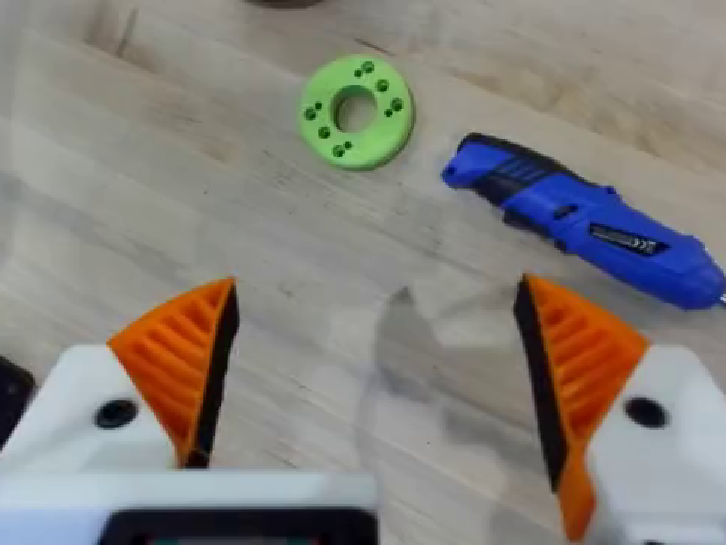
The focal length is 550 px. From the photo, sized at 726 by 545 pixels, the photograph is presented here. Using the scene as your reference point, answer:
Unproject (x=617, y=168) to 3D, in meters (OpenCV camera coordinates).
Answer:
(0.189, -0.077, 0.408)

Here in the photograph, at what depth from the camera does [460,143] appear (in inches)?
15.87

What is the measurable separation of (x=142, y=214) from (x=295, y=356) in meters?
0.184

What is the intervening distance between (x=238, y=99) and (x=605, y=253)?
0.316m

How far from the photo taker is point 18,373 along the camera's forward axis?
49.6 cm

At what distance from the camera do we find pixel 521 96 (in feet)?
1.388

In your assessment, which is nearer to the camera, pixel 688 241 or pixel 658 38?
pixel 688 241

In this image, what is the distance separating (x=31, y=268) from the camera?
50.3 centimetres

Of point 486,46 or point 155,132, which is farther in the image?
point 155,132

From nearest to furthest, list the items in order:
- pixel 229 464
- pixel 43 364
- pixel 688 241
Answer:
pixel 688 241 < pixel 229 464 < pixel 43 364

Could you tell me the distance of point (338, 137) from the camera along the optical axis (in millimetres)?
428

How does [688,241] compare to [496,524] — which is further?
[496,524]

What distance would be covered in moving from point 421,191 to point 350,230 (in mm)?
65

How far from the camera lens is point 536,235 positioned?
41.9cm

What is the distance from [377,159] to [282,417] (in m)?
0.221

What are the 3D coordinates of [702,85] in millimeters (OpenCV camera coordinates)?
(247, -136, 399)

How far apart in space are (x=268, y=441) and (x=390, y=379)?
0.115m

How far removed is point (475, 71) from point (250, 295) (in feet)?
0.839

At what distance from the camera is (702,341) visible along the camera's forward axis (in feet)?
1.298

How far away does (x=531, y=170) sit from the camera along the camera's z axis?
380 millimetres

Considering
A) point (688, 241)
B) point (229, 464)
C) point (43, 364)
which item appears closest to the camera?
point (688, 241)

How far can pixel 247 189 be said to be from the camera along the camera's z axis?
464 mm

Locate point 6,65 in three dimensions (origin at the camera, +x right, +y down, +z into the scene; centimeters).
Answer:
(-33.0, -19.2, 51.1)
